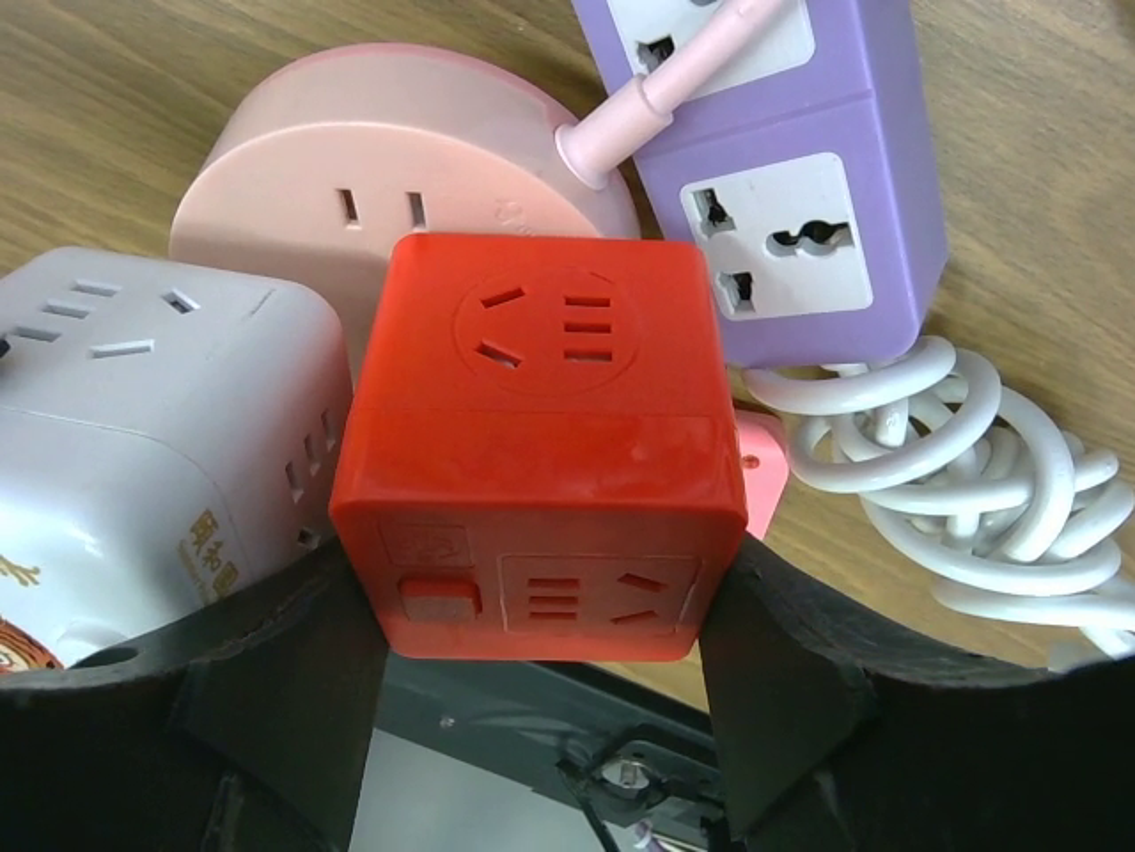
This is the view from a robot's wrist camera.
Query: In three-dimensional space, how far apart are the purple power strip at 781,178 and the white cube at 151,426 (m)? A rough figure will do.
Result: 0.11
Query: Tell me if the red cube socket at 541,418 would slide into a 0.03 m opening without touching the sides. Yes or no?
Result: No.
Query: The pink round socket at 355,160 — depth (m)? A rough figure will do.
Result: 0.12
